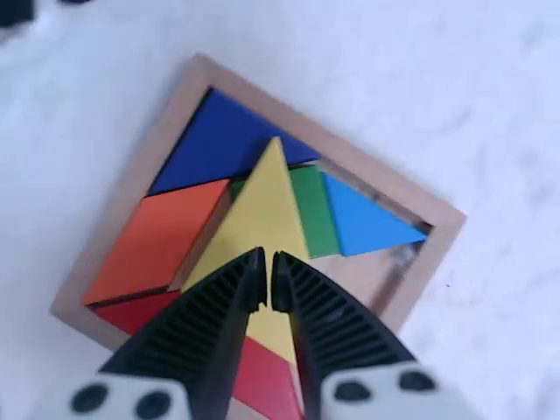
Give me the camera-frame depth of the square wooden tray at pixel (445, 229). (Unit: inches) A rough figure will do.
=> 7 in
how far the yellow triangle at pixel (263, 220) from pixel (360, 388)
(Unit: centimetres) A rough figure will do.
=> 9 cm
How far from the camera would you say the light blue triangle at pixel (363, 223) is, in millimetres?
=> 167 mm
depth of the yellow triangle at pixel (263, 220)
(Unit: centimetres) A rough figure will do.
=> 16 cm
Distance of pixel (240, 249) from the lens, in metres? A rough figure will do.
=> 0.16 m
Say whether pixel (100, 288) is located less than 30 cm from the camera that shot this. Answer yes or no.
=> Yes
